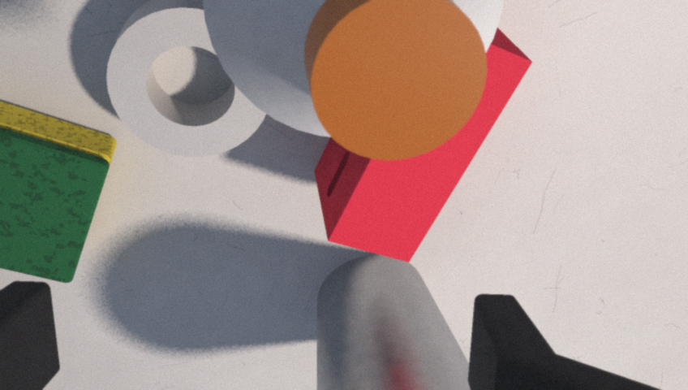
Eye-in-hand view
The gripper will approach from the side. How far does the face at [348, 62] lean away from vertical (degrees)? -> 90
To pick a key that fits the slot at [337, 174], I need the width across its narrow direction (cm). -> 0.6
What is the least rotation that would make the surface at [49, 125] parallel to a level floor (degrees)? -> 90
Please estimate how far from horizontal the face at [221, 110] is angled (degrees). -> 89
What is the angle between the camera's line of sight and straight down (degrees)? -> 35
